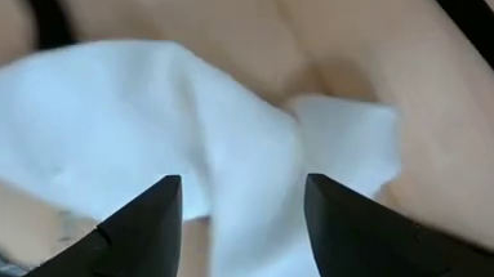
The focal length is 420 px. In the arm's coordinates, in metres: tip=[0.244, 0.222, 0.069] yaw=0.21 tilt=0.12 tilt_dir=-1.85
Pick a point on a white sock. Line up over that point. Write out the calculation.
White sock: at (178, 141)
Going straight down, the gripper lands at: (248, 88)
Offset right in the image ≈ -0.030 m
Offset up in the image ≈ -0.025 m
Image right, in the arm's axes = (cos(yaw), sin(yaw)) = (cos(0.21), sin(0.21)) = (0.978, 0.208)
Image up, in the arm's axes = (-sin(yaw), cos(yaw)) = (-0.208, 0.978)
Move = offset right · image right + offset up · image up = -0.030 · (0.978, 0.208) + (-0.025) · (-0.208, 0.978) = (-0.024, -0.031) m
New position = tip + move = (0.244, 0.222) + (-0.024, -0.031) = (0.220, 0.191) m
Distance to move = √((-0.024)² + (-0.031)²) = 0.039 m
Already lined up (within 0.02 m)? 0.039 ≥ 0.02, so no
